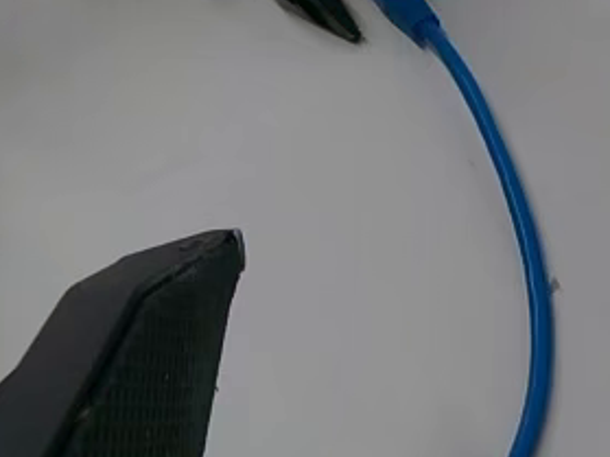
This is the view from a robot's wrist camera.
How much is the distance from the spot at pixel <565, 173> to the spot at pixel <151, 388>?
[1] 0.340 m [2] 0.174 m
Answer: 2
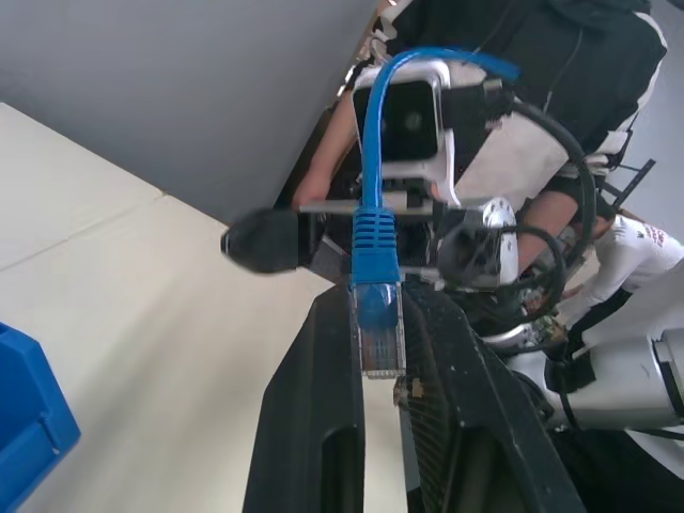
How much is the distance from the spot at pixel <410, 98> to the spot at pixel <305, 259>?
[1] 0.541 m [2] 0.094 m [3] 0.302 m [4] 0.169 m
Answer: 2
